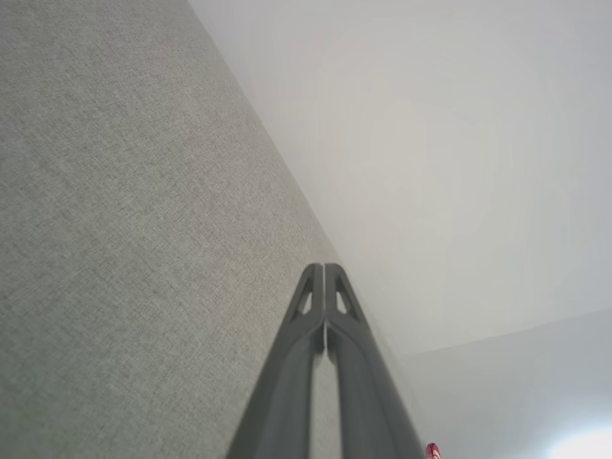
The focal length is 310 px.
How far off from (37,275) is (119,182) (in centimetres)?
6.2

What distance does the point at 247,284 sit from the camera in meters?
0.226

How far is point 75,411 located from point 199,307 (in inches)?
2.84

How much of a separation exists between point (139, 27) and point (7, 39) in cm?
10.4

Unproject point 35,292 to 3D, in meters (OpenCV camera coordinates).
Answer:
(-0.108, 0.025, 0.126)

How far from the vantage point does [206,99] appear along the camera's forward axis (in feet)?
0.871

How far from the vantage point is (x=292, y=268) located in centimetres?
28.4

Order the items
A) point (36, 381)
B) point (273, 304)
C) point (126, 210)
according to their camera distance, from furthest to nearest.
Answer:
point (273, 304)
point (126, 210)
point (36, 381)

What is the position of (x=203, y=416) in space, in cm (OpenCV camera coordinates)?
(-5.5, 10.0, 16.9)

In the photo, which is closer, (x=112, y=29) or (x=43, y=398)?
(x=43, y=398)

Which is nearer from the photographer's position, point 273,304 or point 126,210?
point 126,210

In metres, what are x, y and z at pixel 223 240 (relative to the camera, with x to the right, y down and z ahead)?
(-0.059, 0.008, 0.220)

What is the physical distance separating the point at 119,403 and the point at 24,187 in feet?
0.336

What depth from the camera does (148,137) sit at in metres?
0.197

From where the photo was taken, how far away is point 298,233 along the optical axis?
1.043 feet

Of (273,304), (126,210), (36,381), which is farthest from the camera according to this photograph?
(273,304)

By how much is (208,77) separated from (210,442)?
0.927ft

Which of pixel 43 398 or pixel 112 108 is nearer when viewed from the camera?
pixel 43 398

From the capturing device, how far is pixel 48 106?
151 millimetres

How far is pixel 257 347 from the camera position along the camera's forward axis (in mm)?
213

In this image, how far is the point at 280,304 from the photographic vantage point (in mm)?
249

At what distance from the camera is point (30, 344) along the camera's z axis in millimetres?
121

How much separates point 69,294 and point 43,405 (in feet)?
0.140
